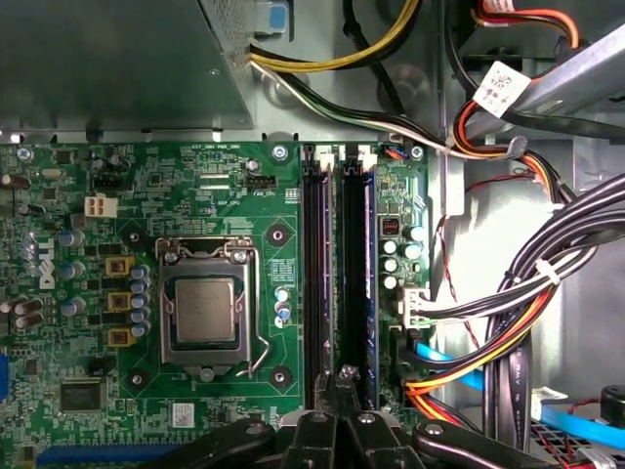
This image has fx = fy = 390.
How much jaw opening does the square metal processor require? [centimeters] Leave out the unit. 2.9
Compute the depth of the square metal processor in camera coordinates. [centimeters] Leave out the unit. 19.8
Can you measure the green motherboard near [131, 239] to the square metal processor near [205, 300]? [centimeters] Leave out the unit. 5.1
